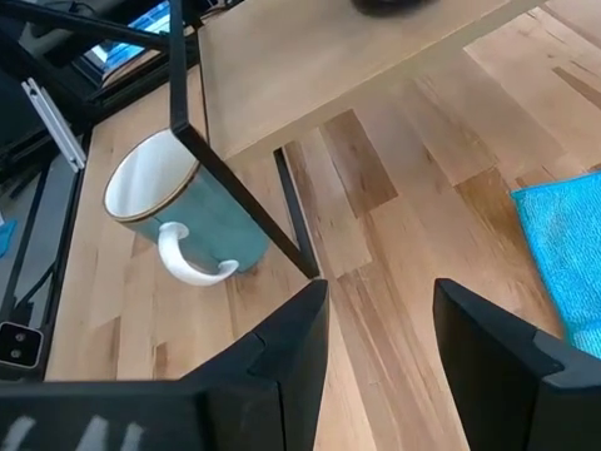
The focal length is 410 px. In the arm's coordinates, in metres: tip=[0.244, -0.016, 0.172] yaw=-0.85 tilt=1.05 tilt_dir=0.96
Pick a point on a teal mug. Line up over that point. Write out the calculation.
Teal mug: pixel (167, 198)
Going straight down, the gripper lands at: (482, 427)
Offset right in the image ≈ -0.177 m
Offset up in the image ≈ 0.141 m
Image right, in the arm's axes = (cos(yaw), sin(yaw)) = (cos(-0.85), sin(-0.85)) = (0.660, -0.751)
Image up, in the arm's axes = (-sin(yaw), cos(yaw)) = (0.751, 0.660)
Move = offset right × image right + offset up × image up = -0.177 × (0.660, -0.751) + 0.141 × (0.751, 0.660) = (-0.011, 0.226) m
Goal = tip + move = (0.244, -0.016) + (-0.011, 0.226) = (0.233, 0.210) m
Length of the move = √((-0.011)² + 0.226²) = 0.226 m
Lined up already (within 0.02 m)? 0.226 ≥ 0.02, so no
